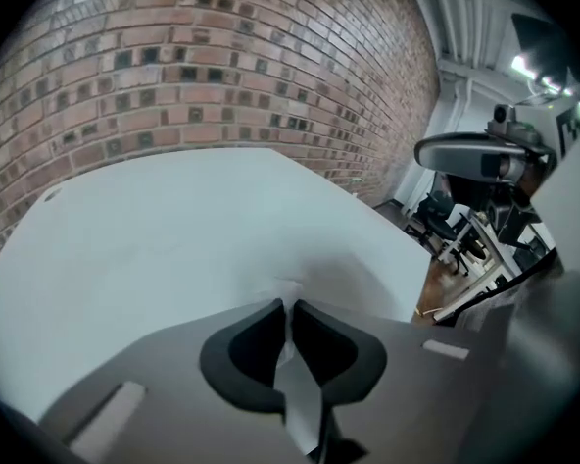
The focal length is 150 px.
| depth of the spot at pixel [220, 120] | 37.1 centimeters |
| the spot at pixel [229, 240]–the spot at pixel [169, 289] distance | 7.8 centimeters |
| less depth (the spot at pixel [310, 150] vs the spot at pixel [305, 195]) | the spot at pixel [305, 195] |
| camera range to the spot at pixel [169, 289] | 10.1 centimeters |
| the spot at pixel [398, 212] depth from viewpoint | 239.0 centimeters |
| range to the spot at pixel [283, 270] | 14.5 centimeters |
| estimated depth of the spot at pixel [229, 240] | 15.7 centimeters |
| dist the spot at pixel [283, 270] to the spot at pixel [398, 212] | 304.7 centimeters |
